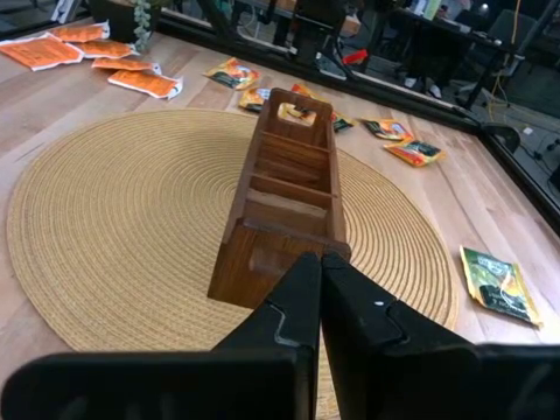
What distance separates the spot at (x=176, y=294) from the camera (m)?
The spot at (x=176, y=294) has a depth from the camera of 0.238m.
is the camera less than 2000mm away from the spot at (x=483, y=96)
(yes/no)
No.
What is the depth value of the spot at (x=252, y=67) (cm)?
Looking through the camera, the spot at (x=252, y=67) is about 66.3cm away.
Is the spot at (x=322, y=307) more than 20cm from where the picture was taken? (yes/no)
No.
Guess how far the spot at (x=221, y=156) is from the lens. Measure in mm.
From the viewpoint of this photo, the spot at (x=221, y=156) is 387mm away.
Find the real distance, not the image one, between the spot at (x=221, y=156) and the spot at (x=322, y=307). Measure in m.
The distance of the spot at (x=221, y=156) from the spot at (x=322, y=307) is about 0.315m.
